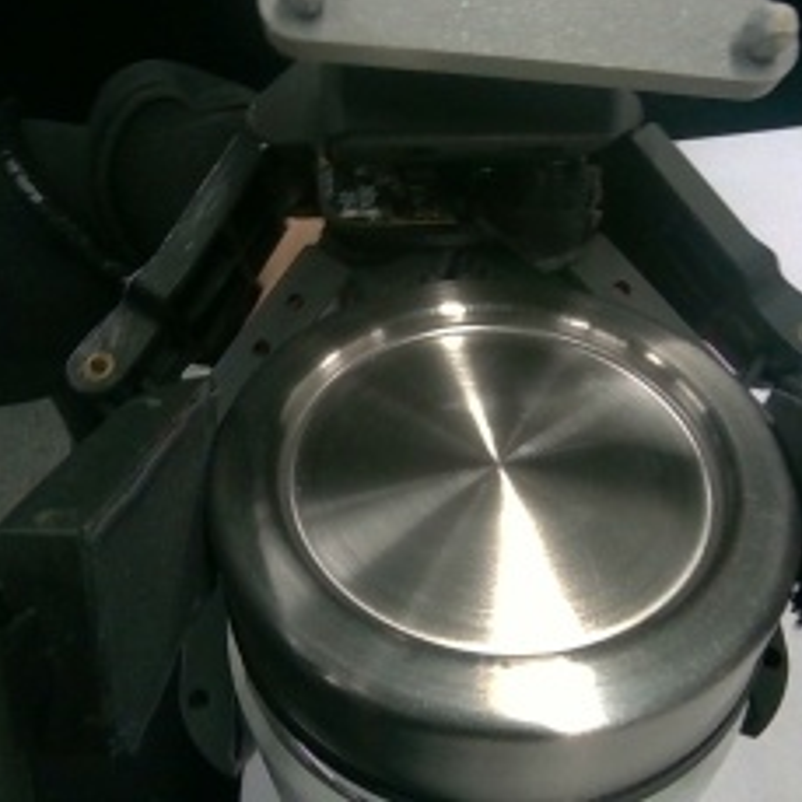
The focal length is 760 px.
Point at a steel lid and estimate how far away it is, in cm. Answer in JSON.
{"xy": [506, 527], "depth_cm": 8.1}
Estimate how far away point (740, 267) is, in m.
0.14
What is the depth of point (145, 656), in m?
0.07
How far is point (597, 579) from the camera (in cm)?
7.7
